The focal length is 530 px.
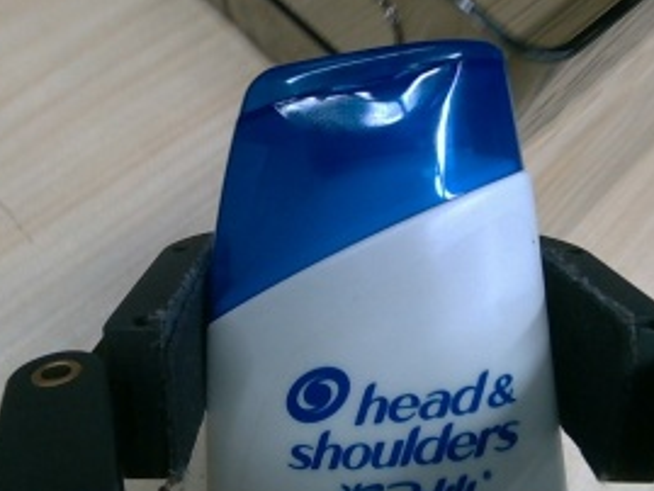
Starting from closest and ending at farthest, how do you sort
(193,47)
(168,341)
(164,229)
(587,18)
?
(168,341) → (164,229) → (193,47) → (587,18)

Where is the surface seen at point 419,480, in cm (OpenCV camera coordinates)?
(1.3, 3.3, 7.6)

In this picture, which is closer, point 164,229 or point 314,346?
point 314,346

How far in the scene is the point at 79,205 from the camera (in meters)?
0.167

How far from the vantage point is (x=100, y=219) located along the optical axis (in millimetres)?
165

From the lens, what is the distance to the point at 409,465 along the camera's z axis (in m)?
0.076

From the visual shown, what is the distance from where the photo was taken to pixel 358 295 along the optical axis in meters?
0.076

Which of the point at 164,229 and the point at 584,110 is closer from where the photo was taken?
the point at 164,229

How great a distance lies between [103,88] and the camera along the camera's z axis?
0.603 ft

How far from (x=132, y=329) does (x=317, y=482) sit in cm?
3.5

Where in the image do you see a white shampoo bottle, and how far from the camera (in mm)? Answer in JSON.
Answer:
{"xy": [380, 346], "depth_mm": 75}

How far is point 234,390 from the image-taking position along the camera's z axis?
0.081m

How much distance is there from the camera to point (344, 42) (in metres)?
0.151

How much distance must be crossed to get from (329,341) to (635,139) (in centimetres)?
17.4

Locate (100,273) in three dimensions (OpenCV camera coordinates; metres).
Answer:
(-0.068, 0.008, 0.159)

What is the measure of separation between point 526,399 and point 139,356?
5.5 cm

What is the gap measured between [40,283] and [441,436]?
131mm

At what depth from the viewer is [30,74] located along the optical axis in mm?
183
